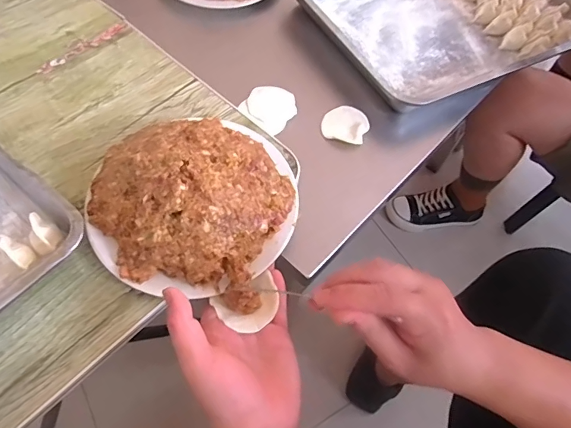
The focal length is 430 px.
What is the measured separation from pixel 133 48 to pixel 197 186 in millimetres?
316

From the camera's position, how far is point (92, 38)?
604 millimetres

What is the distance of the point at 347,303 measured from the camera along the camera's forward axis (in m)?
0.316

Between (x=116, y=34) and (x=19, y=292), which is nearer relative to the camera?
(x=19, y=292)

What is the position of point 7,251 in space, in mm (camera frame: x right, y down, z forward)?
(-260, 35, 389)

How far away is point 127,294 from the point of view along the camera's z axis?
0.419m

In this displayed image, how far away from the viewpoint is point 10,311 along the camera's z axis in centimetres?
39.8

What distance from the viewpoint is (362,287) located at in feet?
1.045

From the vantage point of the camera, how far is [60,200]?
409 millimetres

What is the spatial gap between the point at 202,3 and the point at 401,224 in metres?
0.763

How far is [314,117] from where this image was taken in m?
0.680

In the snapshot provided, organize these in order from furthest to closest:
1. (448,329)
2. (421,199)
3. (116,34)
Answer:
(421,199) > (116,34) > (448,329)

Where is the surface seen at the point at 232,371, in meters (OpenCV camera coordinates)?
(-0.041, 0.121, 0.330)

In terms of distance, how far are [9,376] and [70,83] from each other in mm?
368

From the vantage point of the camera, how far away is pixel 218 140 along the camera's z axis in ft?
1.399

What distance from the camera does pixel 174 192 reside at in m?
0.390

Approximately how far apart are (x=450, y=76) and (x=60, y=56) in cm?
56.8

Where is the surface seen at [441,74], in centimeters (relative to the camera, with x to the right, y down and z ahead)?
(23.6, -21.4, 65.9)

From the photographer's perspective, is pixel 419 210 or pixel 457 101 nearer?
pixel 457 101

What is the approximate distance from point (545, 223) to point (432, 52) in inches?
32.63

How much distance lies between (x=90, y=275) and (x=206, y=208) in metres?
0.146

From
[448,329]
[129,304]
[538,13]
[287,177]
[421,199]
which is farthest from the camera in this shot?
[421,199]
